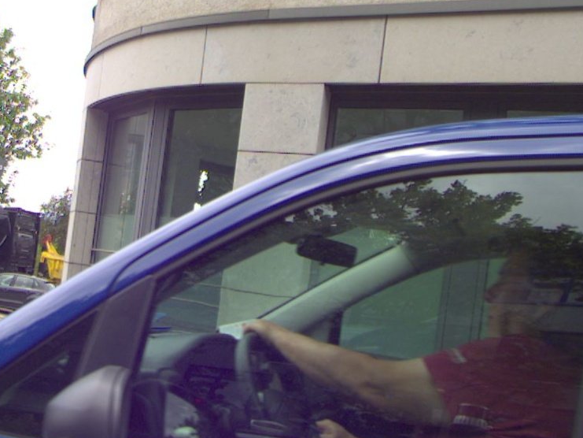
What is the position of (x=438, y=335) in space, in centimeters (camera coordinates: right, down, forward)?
(23, 19, 138)

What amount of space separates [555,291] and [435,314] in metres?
0.46

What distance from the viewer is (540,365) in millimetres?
1523

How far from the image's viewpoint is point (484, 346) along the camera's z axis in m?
1.42

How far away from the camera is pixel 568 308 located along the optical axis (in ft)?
5.59

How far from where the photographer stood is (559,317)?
1.71 meters

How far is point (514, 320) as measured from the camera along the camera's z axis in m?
1.46

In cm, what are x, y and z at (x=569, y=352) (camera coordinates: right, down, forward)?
(52, 26, 168)

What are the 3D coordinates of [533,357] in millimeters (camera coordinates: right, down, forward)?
(436, 251, 1587)

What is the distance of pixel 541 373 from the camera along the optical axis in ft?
5.01

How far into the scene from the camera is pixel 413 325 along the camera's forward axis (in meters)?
1.39

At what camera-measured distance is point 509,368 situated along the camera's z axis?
61.6 inches

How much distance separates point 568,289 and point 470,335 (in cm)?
46

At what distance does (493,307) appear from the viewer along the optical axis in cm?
141

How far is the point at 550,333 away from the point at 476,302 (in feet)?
1.25

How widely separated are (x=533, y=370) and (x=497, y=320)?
9.3 inches
